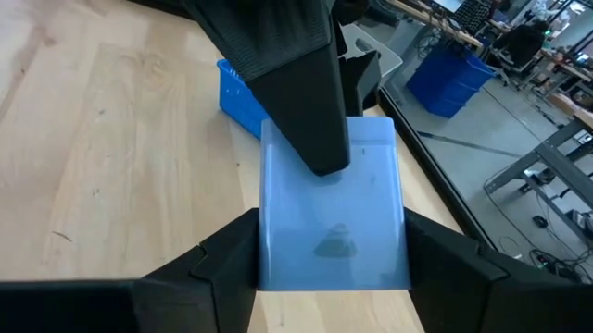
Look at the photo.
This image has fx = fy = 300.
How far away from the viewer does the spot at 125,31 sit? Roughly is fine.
roughly 37 cm
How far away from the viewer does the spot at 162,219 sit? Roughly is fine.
roughly 23 cm
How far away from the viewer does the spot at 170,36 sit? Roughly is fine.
roughly 41 cm
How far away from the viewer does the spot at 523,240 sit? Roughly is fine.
roughly 220 cm
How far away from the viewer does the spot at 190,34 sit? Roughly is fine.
roughly 44 cm
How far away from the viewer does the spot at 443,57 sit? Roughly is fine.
roughly 296 cm
